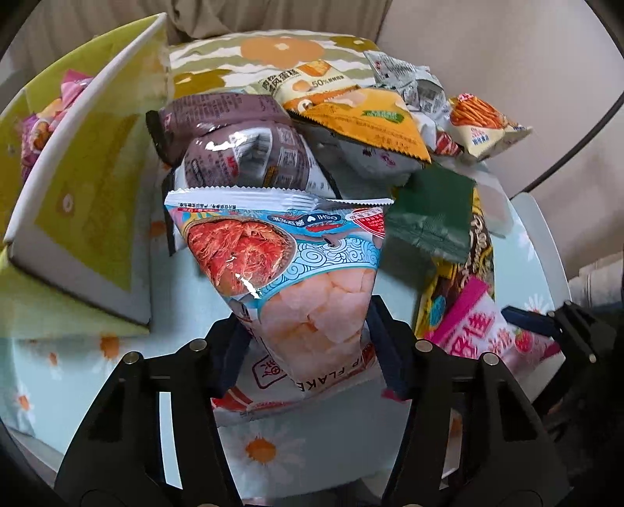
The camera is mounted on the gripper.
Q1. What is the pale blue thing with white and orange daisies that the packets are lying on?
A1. It is a flower-patterned table surface or cloth.

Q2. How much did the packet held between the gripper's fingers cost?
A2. The photo doesn't show a price, so I can't tell what it cost.

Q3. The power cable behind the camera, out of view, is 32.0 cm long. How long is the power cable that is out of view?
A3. The power cable is 32.0 cm long.

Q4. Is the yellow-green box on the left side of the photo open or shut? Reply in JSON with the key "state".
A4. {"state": "open"}

Q5. distance between the shrimp flake bag near [296, 273] and the purple packet near [242, 156]?
A5. 7.2 centimetres

